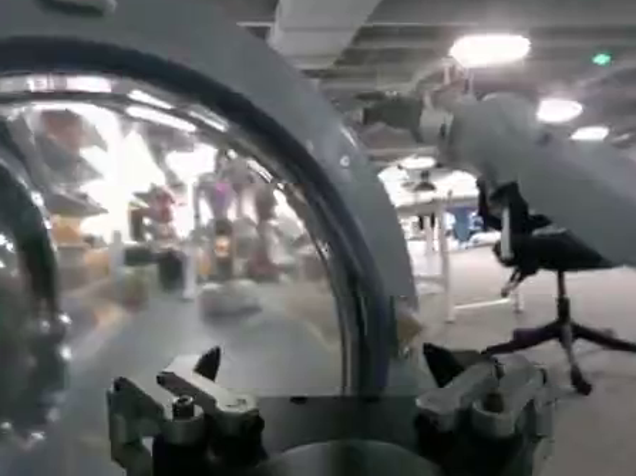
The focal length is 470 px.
Between the spot at (x=512, y=236) and the spot at (x=603, y=157), the nearer to the camera turns out to be the spot at (x=603, y=157).
The camera is separated from the spot at (x=631, y=184) by 49 centimeters.
In the real scene, the spot at (x=603, y=157) and the spot at (x=497, y=122) are separated by 12 centimeters, point to point.
The camera's distance to the spot at (x=537, y=193) comes out to 54 centimeters.
